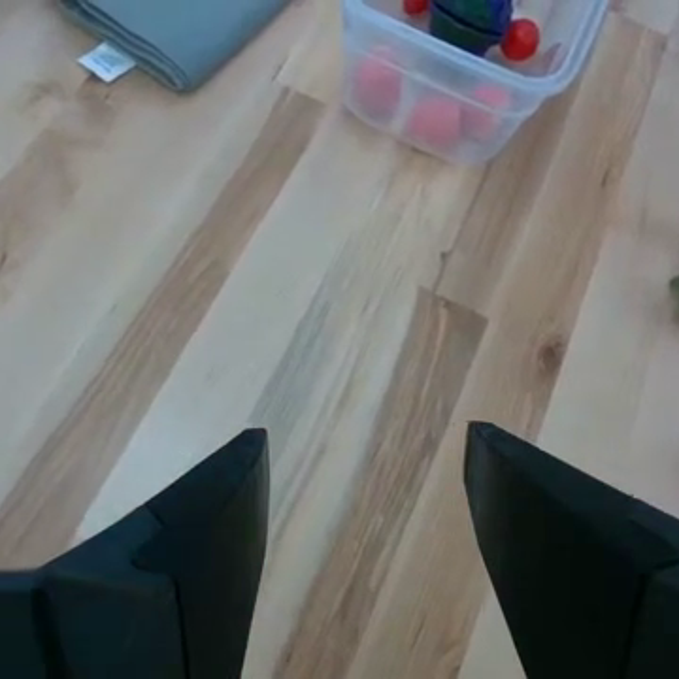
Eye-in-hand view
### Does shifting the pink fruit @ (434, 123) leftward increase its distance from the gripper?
no

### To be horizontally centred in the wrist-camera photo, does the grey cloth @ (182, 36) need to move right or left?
right

